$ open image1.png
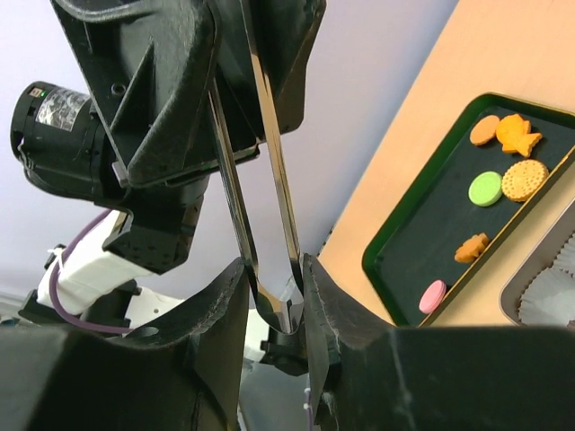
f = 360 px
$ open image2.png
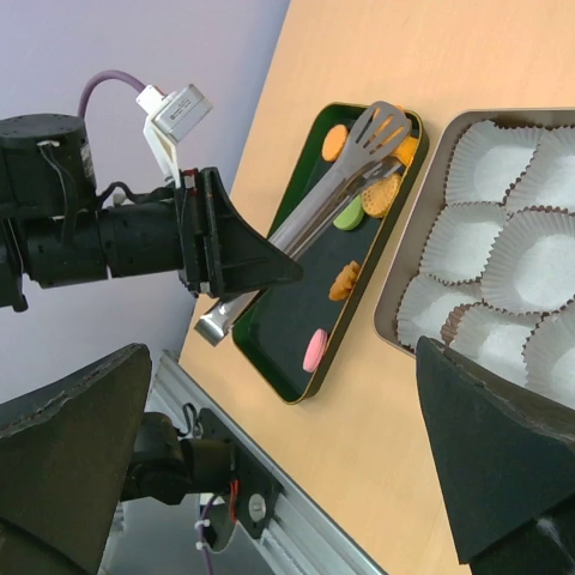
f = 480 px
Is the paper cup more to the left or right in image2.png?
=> right
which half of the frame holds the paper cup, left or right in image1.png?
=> right
